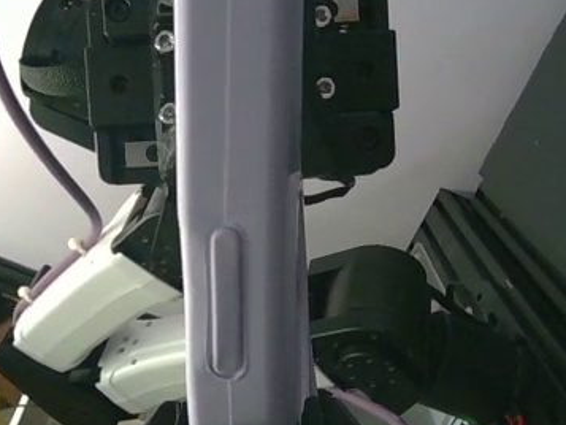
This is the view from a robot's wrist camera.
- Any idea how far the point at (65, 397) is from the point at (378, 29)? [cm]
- 39.3 centimeters
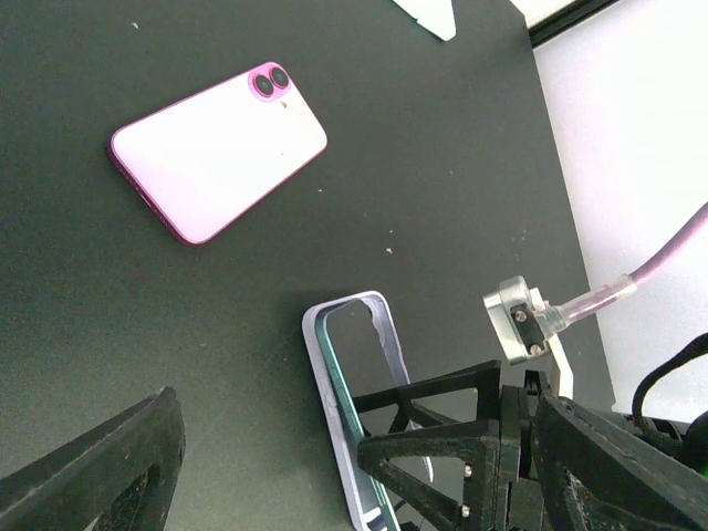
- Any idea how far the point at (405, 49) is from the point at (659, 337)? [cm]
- 60.7 centimeters
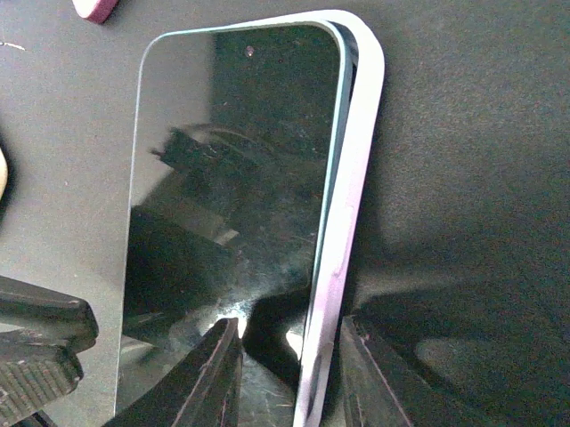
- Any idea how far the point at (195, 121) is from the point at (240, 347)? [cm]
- 6.8 centimeters
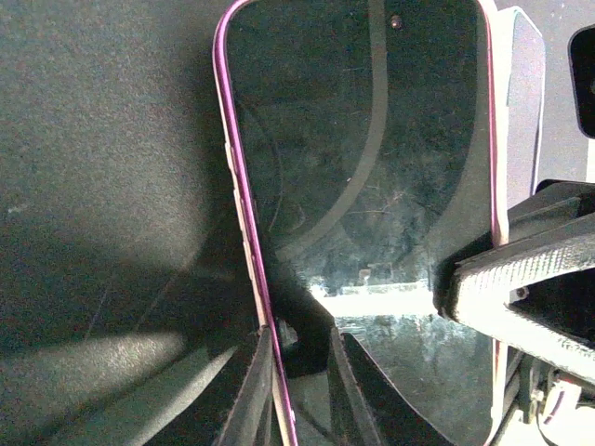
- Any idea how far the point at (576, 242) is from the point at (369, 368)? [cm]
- 7.4 centimeters
